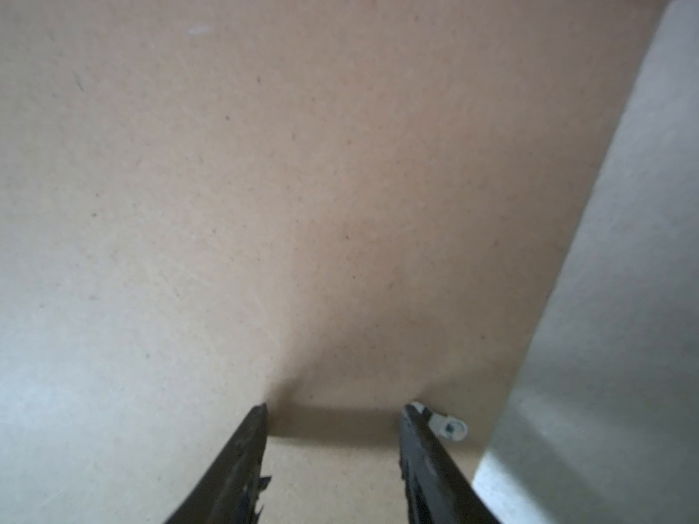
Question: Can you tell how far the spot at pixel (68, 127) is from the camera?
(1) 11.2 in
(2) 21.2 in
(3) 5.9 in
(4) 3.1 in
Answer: (4)

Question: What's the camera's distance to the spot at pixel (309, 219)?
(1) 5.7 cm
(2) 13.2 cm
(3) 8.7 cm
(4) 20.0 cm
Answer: (3)

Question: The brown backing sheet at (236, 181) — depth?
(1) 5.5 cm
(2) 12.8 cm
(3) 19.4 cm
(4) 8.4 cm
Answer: (4)

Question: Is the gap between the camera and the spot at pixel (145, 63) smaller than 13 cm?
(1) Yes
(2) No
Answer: (1)

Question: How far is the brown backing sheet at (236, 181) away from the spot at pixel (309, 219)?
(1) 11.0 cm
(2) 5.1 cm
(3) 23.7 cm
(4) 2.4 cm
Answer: (4)

